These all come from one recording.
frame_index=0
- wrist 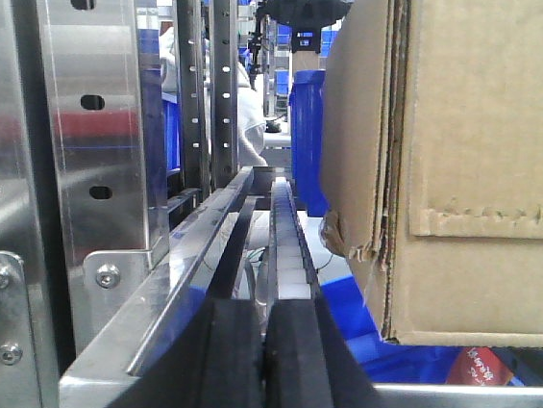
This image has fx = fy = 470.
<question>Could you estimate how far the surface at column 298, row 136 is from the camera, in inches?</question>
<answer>27.4</answer>
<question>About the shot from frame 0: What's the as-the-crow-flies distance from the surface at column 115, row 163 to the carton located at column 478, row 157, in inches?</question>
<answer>7.1</answer>
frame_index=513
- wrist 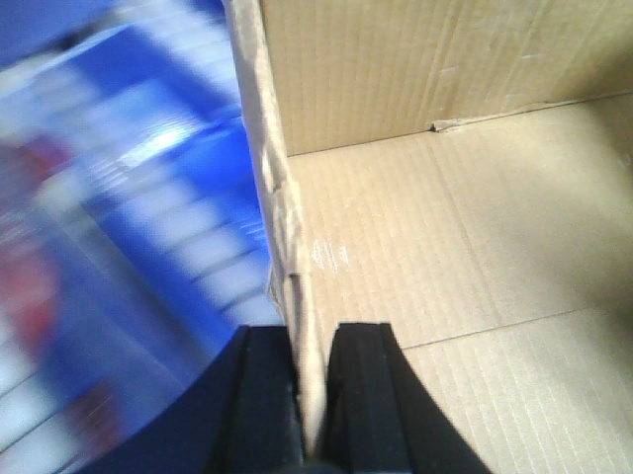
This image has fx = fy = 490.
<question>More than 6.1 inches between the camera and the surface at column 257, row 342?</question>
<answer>No.</answer>
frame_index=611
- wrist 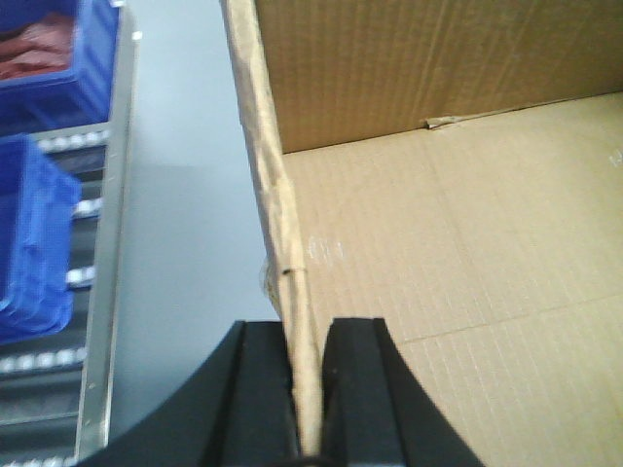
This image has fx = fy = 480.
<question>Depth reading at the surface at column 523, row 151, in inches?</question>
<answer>13.5</answer>
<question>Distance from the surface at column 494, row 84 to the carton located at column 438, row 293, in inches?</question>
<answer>5.8</answer>
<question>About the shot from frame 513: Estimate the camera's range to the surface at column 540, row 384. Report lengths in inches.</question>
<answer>10.7</answer>
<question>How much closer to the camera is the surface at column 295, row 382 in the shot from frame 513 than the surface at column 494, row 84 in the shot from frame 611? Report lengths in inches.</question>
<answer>9.2</answer>
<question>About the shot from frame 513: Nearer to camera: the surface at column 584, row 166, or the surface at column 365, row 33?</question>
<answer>surface at column 365, row 33</answer>
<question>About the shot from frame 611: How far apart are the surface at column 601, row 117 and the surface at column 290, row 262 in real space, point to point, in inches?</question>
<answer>13.9</answer>
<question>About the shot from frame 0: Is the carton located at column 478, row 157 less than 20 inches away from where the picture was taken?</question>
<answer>Yes.</answer>
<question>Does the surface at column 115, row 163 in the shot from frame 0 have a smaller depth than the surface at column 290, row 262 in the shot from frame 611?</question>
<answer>No.</answer>
